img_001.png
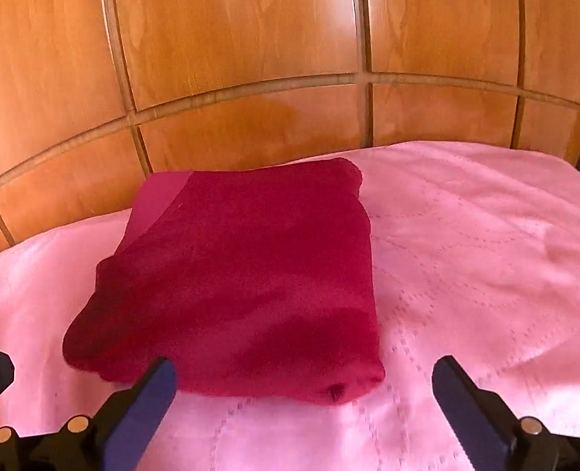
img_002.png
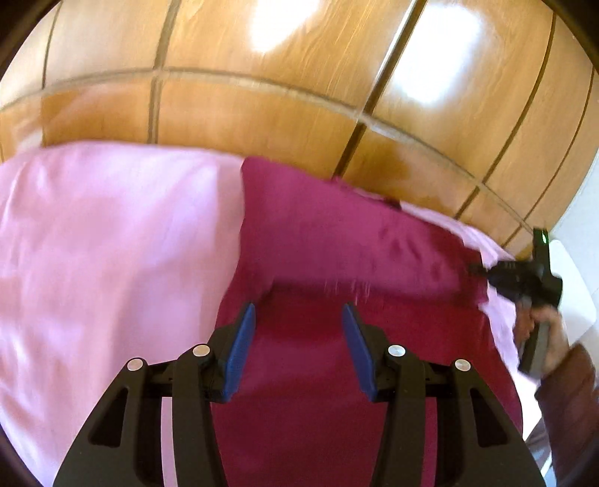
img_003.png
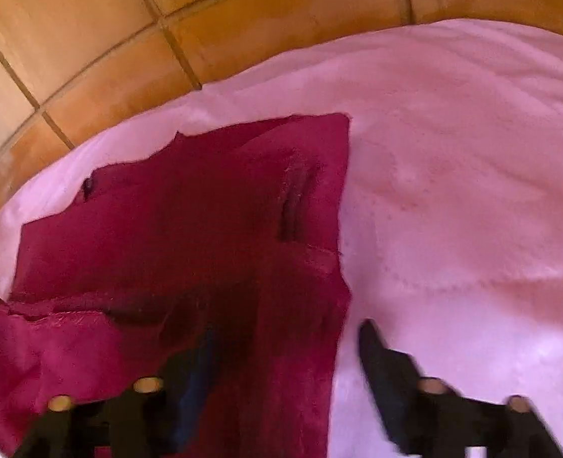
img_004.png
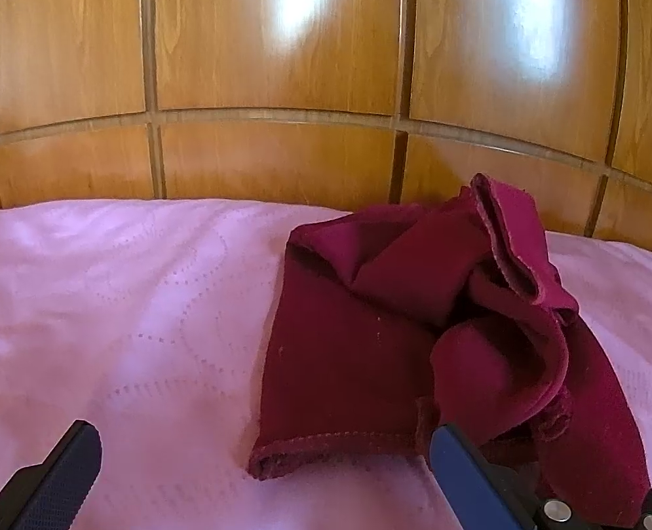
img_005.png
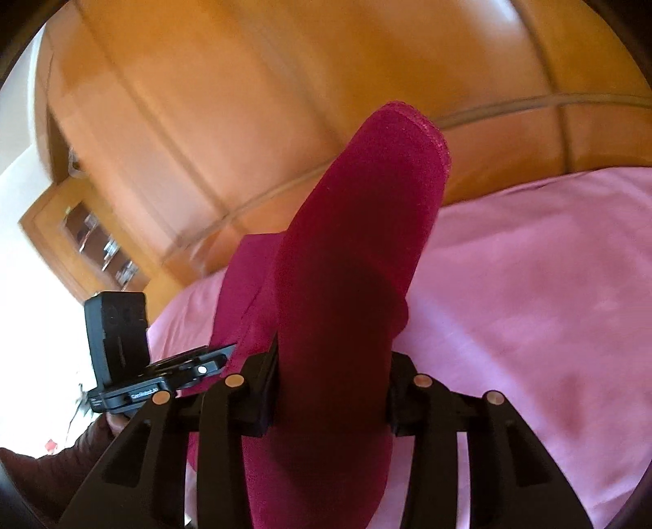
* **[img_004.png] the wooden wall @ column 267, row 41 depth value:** 0.474 m.
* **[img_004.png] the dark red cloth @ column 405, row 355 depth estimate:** 0.281 m.
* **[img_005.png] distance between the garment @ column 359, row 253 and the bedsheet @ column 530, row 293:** 0.208 m.
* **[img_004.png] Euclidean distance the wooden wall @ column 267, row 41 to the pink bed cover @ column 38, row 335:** 0.444 m.
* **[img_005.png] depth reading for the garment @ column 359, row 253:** 0.106 m.
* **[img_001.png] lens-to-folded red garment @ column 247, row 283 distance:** 0.192 m.
